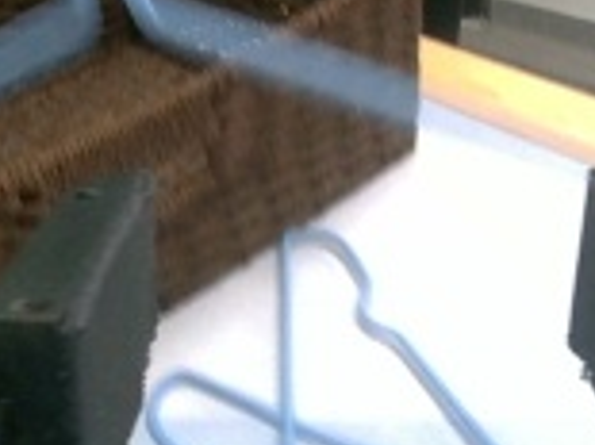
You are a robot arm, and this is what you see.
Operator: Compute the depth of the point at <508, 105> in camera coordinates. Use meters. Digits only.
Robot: 0.550
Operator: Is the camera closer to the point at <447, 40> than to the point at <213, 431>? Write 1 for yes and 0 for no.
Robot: 0
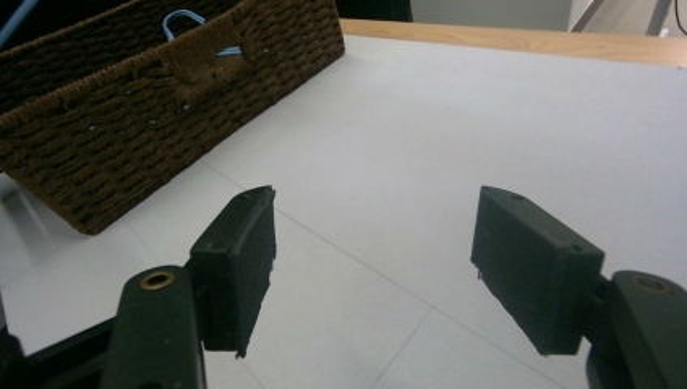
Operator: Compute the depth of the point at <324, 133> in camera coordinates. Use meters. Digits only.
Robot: 0.350
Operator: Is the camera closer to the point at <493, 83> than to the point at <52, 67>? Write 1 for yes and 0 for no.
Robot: 1
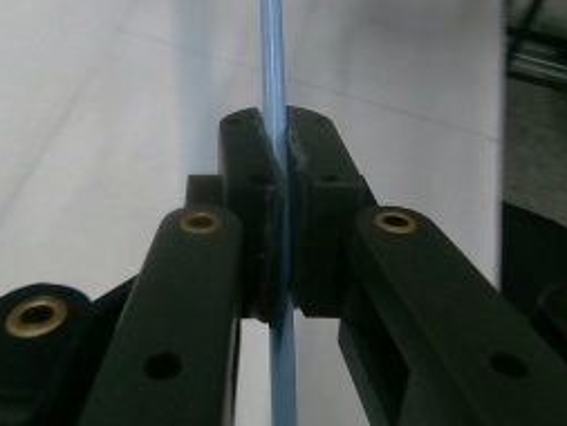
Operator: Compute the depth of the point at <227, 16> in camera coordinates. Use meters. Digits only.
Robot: 0.255
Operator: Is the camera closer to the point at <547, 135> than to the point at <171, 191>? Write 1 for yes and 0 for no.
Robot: 0
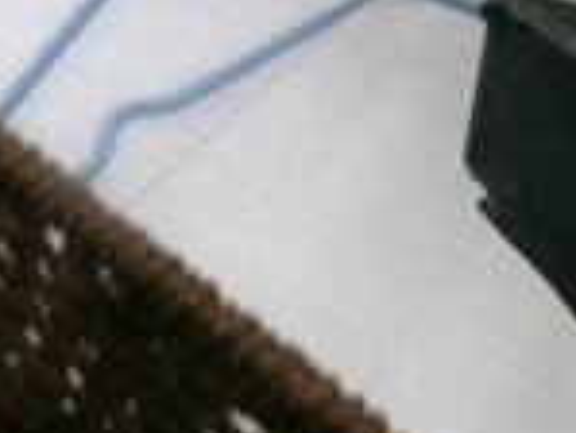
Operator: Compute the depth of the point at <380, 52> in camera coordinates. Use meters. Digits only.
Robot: 0.340
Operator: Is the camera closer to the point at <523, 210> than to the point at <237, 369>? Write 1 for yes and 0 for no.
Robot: 1
